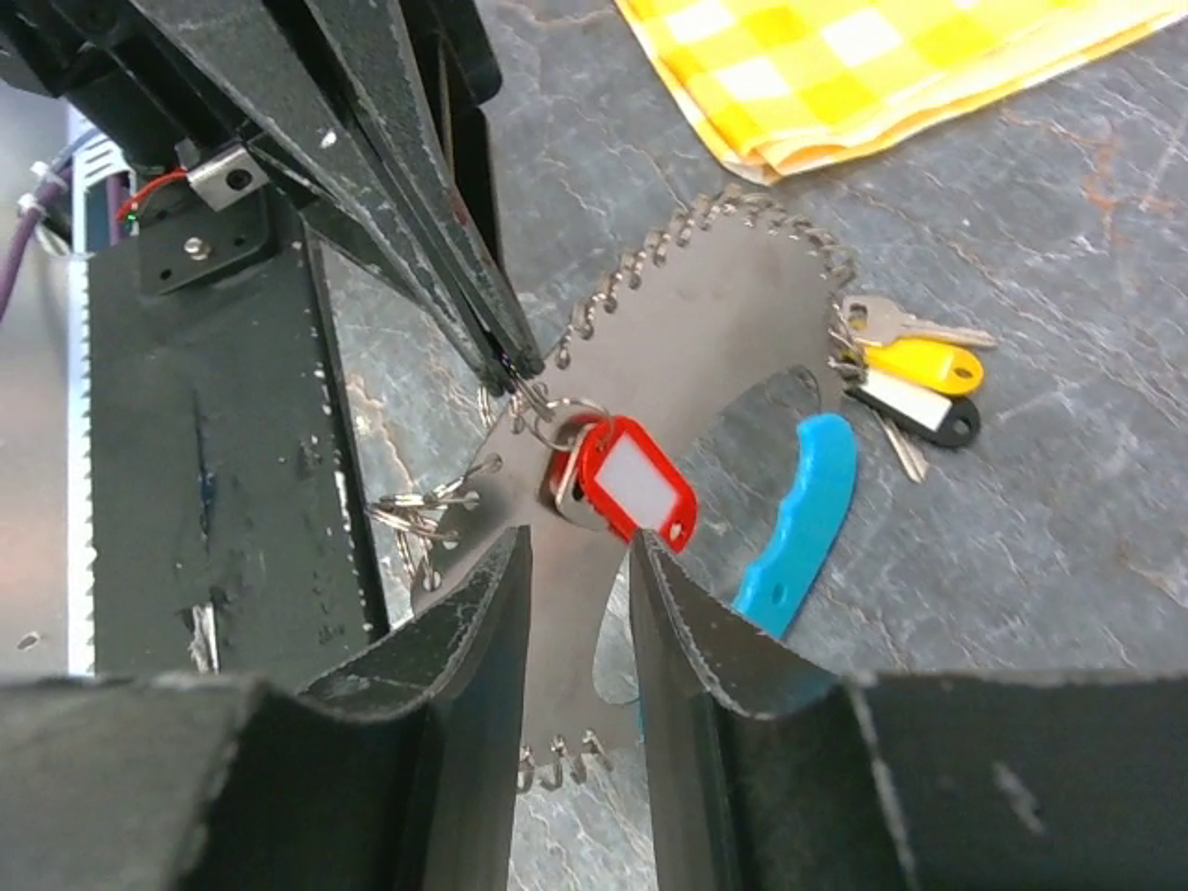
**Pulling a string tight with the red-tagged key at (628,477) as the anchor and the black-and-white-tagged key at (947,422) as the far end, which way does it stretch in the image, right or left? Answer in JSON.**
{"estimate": "right"}

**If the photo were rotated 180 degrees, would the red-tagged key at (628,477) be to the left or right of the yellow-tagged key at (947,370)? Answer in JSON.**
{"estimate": "right"}

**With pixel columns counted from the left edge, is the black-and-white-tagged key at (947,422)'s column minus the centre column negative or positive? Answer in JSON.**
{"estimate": "positive"}

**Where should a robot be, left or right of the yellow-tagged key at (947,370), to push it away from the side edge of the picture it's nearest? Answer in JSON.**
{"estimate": "right"}

